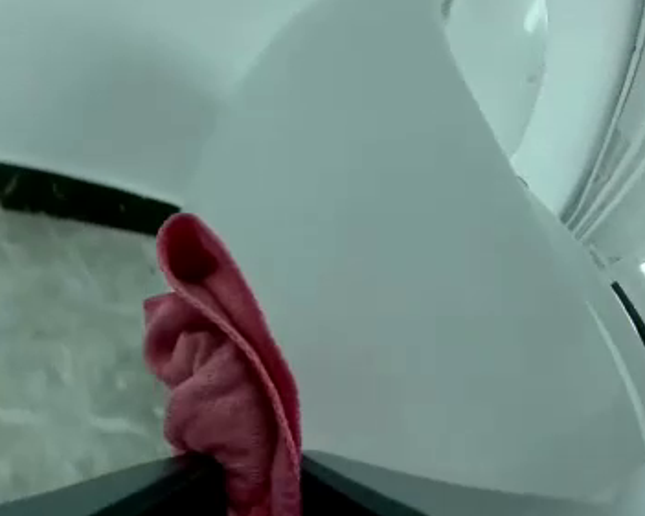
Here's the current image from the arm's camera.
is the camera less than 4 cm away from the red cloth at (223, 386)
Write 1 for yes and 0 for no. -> 0
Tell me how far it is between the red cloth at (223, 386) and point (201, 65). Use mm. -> About 503 mm.
